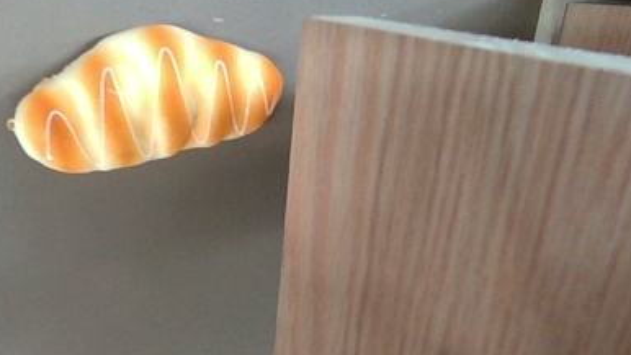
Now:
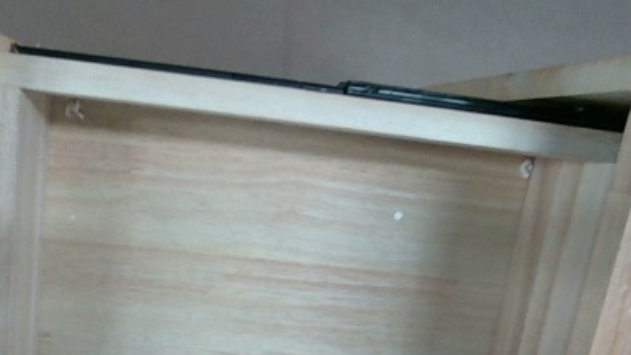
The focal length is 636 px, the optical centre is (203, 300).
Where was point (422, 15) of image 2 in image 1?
out of view
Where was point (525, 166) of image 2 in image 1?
out of view
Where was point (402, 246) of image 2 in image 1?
out of view
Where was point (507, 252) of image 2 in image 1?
out of view
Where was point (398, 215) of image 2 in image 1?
out of view
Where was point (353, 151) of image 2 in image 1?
out of view
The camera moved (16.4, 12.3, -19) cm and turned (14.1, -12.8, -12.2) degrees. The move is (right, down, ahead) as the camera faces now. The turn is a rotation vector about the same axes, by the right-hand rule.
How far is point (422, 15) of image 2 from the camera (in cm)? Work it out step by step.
Same point in image 1: out of view, so can't triangulate
Estimated depth ≈ 52.0 cm
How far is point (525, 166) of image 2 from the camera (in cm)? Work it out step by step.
Same point in image 1: out of view, so can't triangulate
Estimated depth ≈ 33.9 cm
